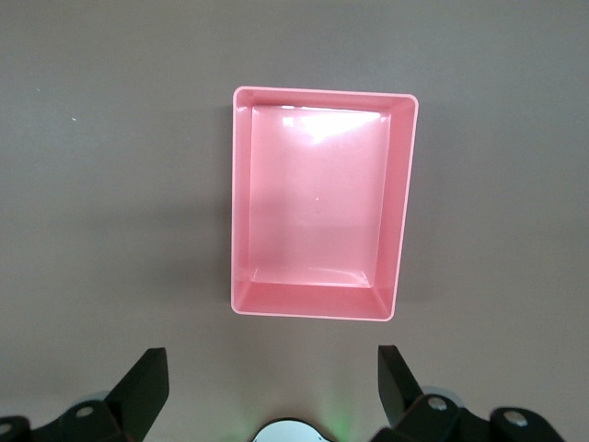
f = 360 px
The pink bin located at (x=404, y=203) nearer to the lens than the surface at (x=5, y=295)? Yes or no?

yes

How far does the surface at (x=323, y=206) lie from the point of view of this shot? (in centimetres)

59.1 cm

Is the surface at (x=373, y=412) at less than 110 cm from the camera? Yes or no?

yes

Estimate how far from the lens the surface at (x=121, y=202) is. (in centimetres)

59.7 cm

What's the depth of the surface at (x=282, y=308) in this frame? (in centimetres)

55.2 cm

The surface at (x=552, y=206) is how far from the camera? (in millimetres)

582 mm

